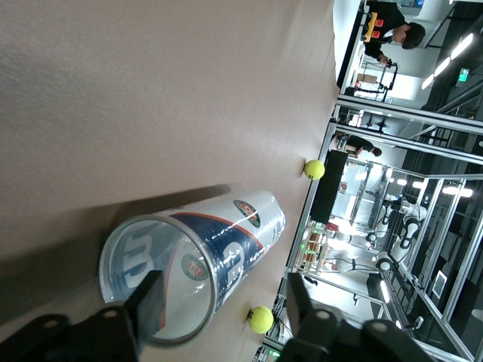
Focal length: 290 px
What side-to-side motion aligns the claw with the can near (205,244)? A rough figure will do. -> 1 cm left
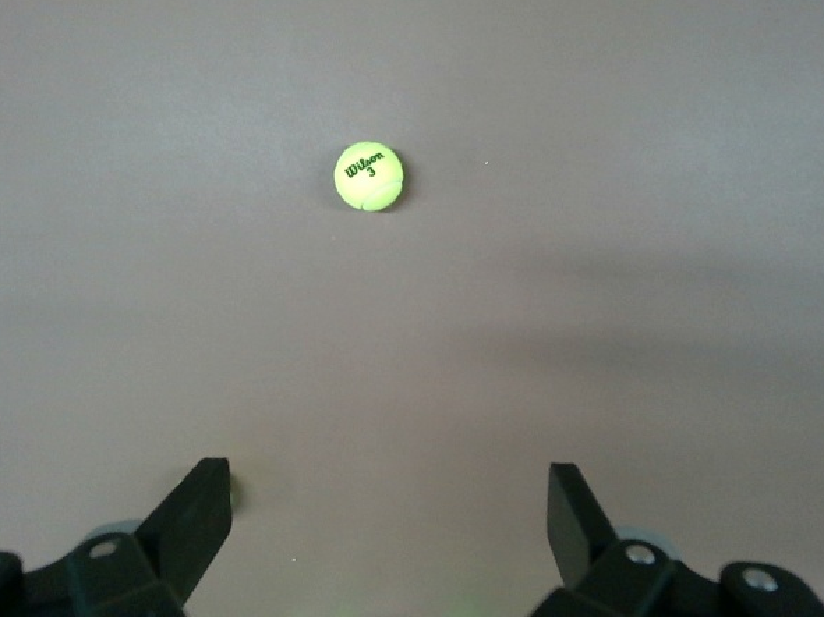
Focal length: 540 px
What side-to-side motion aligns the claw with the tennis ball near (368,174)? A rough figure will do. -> 4 cm left
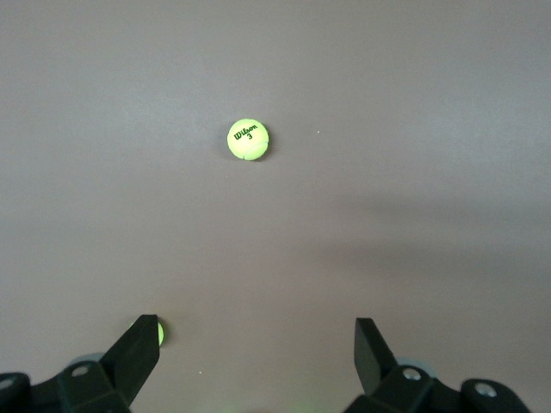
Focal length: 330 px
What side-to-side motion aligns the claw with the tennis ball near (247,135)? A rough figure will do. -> 4 cm left
